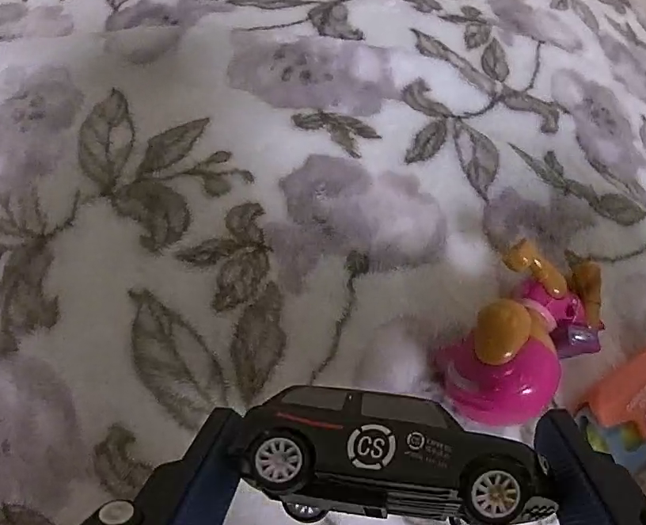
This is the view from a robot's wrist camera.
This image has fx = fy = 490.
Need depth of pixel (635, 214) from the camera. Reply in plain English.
It's about 20.6 centimeters away.
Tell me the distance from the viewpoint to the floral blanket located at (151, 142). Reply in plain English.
About 17.9 centimeters.
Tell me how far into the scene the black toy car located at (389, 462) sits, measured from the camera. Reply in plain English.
About 9.1 centimeters from the camera.
